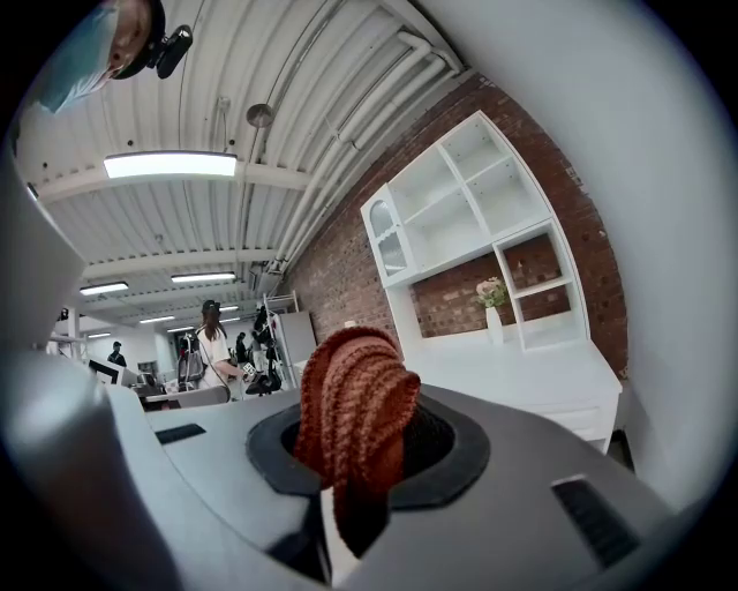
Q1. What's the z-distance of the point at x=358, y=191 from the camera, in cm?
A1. 177.7

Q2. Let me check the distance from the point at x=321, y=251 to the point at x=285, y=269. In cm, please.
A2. 143.9

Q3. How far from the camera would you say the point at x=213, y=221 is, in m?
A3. 1.983

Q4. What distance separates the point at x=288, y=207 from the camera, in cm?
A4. 229.9

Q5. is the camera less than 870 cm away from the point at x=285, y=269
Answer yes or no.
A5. Yes.

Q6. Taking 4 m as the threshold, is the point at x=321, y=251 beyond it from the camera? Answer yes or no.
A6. No.

